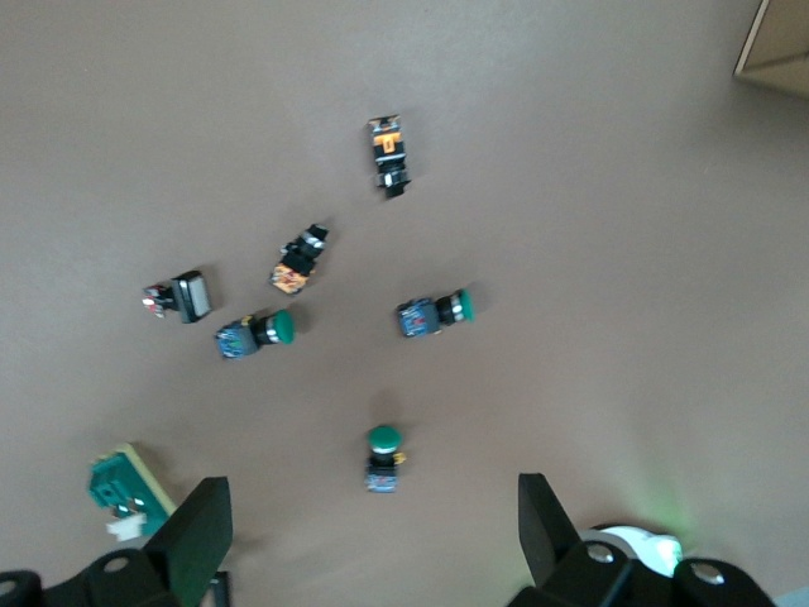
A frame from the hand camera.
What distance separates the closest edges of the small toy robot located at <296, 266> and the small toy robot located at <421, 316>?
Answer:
96 mm
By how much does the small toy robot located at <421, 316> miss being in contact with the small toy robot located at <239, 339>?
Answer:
110 mm
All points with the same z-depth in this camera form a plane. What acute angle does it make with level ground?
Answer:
18 deg
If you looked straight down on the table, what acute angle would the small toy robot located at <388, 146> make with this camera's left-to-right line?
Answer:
80 deg
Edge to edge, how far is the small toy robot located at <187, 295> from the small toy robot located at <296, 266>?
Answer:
72 mm
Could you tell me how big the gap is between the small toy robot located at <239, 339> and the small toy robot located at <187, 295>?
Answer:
22 mm
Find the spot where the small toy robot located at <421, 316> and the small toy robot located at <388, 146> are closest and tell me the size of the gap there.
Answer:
114 mm
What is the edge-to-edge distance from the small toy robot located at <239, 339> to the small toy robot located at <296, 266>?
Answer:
21 mm
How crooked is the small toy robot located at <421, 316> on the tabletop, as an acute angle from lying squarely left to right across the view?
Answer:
16 deg
